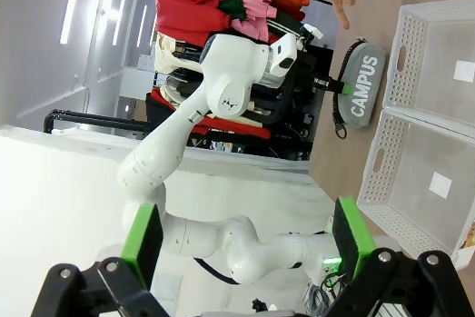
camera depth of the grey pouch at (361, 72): 744 millimetres
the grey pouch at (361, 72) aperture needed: 82 millimetres
